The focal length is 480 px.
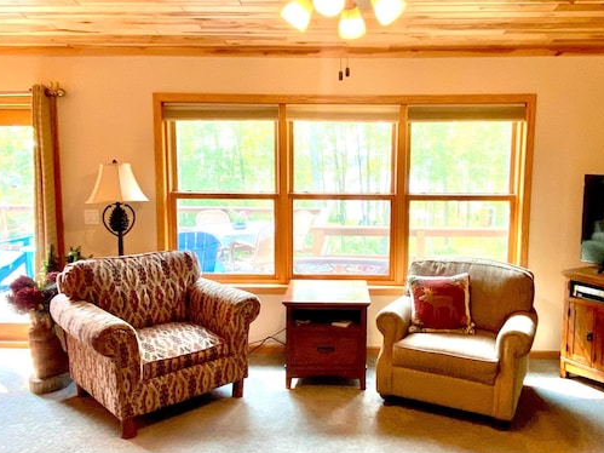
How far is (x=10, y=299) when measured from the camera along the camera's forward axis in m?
3.24

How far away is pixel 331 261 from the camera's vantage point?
3.99 metres

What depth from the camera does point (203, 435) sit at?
274 cm

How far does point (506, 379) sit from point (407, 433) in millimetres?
642

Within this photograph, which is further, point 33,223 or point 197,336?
point 33,223

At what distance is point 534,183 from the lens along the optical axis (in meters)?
3.62

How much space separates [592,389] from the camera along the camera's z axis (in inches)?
125

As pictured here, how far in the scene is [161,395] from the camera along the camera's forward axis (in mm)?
2821

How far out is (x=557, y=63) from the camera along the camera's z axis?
139 inches

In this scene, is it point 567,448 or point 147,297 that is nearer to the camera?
point 567,448

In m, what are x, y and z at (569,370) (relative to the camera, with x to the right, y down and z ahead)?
(1.91, 1.03, 3.31)

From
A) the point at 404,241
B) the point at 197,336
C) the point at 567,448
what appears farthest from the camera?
the point at 404,241

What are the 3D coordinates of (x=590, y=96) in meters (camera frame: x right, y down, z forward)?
(2.19, -0.99, 3.52)

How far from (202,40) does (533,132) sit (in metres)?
2.58

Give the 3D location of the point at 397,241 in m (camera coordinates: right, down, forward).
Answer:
(0.78, 0.12, 3.87)

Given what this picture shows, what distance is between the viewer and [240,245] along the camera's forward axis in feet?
13.3

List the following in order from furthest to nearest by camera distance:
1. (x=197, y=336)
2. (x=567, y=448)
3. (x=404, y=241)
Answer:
(x=404, y=241) > (x=197, y=336) > (x=567, y=448)

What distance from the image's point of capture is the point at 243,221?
401 centimetres

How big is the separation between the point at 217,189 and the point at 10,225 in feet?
5.68

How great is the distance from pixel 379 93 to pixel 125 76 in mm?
1976

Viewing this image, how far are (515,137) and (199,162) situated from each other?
2.53 metres

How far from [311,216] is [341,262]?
1.50 feet

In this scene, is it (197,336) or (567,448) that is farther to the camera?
(197,336)
